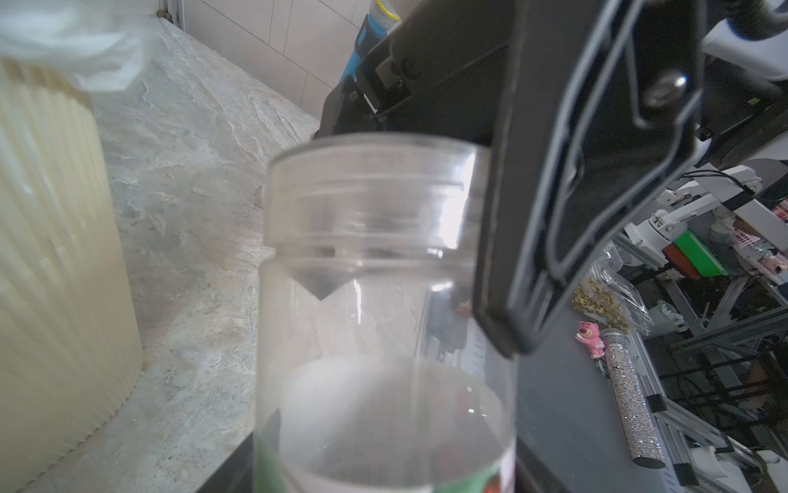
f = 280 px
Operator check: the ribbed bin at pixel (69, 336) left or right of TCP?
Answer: left
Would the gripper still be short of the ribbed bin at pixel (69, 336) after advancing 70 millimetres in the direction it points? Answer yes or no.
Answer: No
